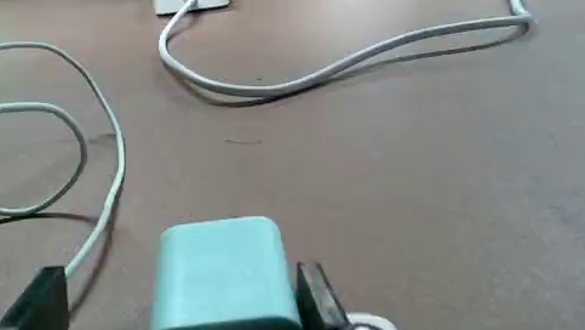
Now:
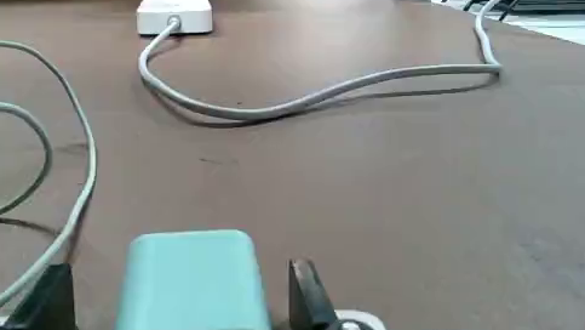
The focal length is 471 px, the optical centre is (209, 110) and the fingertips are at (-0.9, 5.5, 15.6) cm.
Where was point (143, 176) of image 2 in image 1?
[171, 163]
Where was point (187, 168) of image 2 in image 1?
[212, 151]
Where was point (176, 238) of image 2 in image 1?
[202, 228]
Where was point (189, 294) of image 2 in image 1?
[218, 283]
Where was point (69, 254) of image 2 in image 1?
[106, 246]
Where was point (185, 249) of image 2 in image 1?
[212, 239]
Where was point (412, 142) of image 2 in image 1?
[438, 107]
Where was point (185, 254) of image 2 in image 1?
[213, 244]
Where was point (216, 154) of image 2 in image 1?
[240, 135]
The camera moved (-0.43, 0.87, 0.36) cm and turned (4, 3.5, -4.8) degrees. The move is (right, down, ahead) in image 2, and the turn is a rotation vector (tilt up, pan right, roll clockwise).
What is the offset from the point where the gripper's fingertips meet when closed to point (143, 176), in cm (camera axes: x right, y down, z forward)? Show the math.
In image 1: (171, 163)
Lens distortion: small
With the camera's turn undone = (171, 163) rotated by (-4, -3.5, 4.8) degrees = (136, 192)
Disparity in y = 192 - 176 = 16 px
Pixels from centre = 192 - 110 = 82 px
Depth = (focal length * move down - pixels from centre * move ahead) / disparity = (471 * 0.87 - 82 * 0.36) / 16 = (409.77 - 29.52) / 16 = 380.25 / 16 = 23.8 cm
Right of the camera = (x - centre x) * depth / focal length = (143 - 209) * 23.8 / 471 = -3.3 cm
Down from the camera = (y - centre y) * depth / focal length = (176 - 110) * 23.8 / 471 = 3.3 cm
From the fingertips = (right, down, depth) - fingertips = (-3.3, 3.3, 23.8) - (-0.9, 5.5, 15.6) = (-2.4, -2.2, 8.2) cm
Would closing now pinch that exact spot? no
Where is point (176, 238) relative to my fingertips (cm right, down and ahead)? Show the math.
In image 1: (202, 228)
Lens distortion: small
With the camera's turn undone = (202, 228) rotated by (-4, -3.5, 4.8) degrees = (161, 262)
Disparity in y = 262 - 238 = 24 px
Pixels from centre = 262 - 110 = 152 px
Depth = (focal length * move down - pixels from centre * move ahead) / disparity = (471 * 0.87 - 152 * 0.36) / 24 = (409.77 - 54.72) / 24 = 355.05 / 24 = 14.8 cm
Right of the camera = (x - centre x) * depth / focal length = (176 - 209) * 14.8 / 471 = -1.0 cm
Down from the camera = (y - centre y) * depth / focal length = (238 - 110) * 14.8 / 471 = 4.0 cm
From the fingertips = (right, down, depth) - fingertips = (-1.0, 4.0, 14.8) - (-0.9, 5.5, 15.6) = (-0.1, -1.5, -0.8) cm
Would closing now pinch that exact spot? maybe
